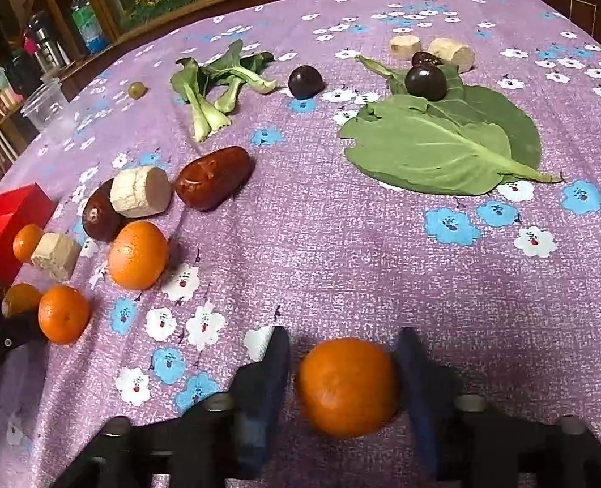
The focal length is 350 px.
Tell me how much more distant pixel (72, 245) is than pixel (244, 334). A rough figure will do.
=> 0.06 meters
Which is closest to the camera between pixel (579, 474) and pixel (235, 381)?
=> pixel (579, 474)
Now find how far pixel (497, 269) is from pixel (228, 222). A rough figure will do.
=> 0.14 meters
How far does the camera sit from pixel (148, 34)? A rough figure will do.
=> 1.16 meters
